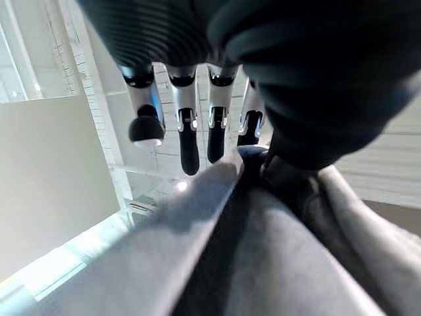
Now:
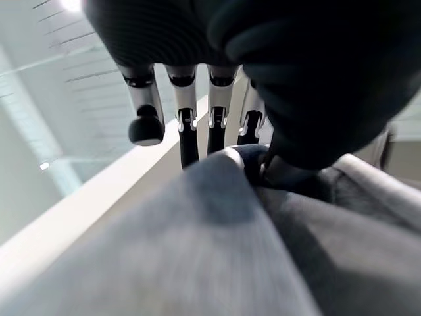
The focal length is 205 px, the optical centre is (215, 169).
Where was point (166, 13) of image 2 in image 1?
on the gripper
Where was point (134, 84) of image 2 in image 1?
on the gripper
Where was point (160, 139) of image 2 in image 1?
on the gripper
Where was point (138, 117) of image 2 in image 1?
on the gripper
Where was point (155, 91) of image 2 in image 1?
on the gripper
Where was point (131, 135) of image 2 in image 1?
on the gripper
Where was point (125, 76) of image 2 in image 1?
on the gripper
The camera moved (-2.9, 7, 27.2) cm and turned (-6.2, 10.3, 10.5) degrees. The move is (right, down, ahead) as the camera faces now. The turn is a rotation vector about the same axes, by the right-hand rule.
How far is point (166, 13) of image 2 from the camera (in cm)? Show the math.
In image 1: it moves with the camera, so can't triangulate
Depth ~ 6.2 cm
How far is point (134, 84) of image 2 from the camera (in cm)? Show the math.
In image 1: it moves with the camera, so can't triangulate
Depth ~ 10.9 cm
